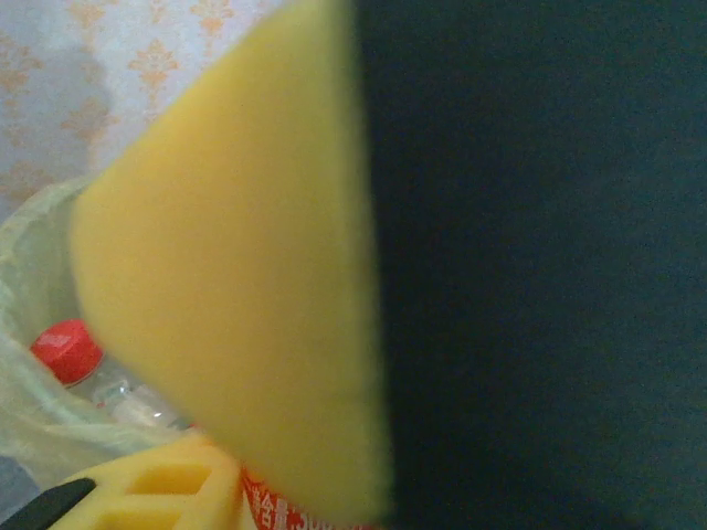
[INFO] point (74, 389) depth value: 20 cm.
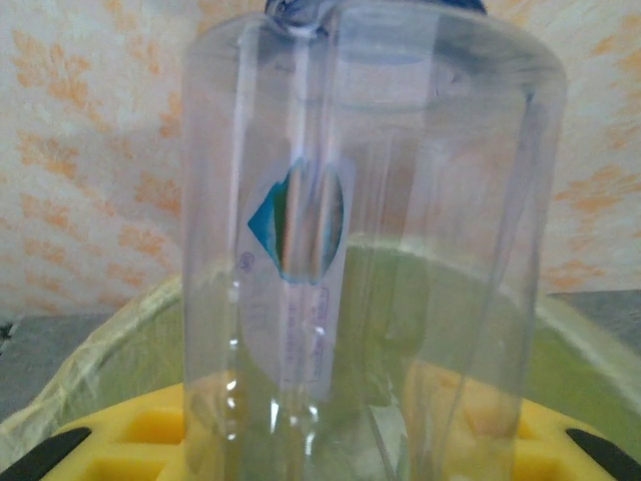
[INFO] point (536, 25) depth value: 21 cm.
